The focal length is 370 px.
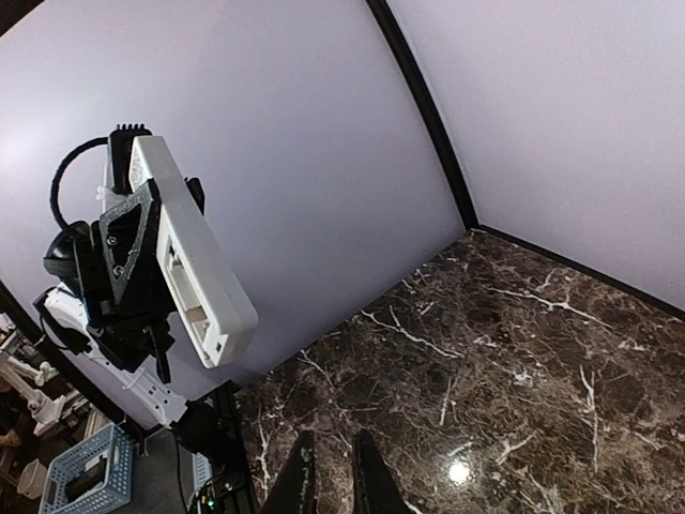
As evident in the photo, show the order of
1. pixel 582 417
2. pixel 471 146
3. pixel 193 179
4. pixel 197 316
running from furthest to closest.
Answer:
pixel 471 146 → pixel 582 417 → pixel 193 179 → pixel 197 316

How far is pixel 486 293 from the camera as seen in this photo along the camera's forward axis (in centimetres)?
66.9

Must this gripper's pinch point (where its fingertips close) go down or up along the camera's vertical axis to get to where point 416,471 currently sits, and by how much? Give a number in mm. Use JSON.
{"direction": "down", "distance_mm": 250}

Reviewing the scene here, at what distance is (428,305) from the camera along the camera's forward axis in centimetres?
72.5

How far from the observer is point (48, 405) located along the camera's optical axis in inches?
40.28

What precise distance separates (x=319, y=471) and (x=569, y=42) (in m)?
0.742

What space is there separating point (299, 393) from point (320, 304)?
0.721 feet

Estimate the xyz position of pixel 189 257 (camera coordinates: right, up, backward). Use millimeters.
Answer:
(-62, 0, -153)

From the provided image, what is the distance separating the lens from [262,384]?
76.5cm

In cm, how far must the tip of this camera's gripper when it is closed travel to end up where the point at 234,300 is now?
7.5

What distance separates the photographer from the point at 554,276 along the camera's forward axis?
60.6cm

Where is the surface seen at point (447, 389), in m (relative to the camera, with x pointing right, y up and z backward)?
(0.185, -0.210, -0.543)

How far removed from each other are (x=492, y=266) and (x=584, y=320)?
0.253m

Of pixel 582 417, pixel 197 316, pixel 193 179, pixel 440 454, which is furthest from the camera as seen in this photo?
pixel 440 454

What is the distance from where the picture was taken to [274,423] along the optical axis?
0.653 meters

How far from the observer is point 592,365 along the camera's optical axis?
1.412 feet

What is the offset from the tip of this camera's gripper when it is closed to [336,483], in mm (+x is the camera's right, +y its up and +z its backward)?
(6, -292, -395)

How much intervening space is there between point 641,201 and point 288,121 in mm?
644

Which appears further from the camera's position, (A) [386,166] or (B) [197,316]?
(A) [386,166]

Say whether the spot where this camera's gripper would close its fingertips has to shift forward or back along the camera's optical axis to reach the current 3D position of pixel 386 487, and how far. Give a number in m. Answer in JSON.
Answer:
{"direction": "back", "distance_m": 0.029}

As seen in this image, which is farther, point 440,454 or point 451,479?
point 440,454

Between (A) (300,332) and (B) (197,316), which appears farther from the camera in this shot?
(A) (300,332)

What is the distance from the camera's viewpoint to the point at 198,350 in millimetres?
156

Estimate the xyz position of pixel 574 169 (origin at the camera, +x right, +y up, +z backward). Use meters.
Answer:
(0.402, 0.147, -0.508)

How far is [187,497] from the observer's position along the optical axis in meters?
0.566

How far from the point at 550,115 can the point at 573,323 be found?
13.40 inches

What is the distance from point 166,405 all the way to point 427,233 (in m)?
0.690
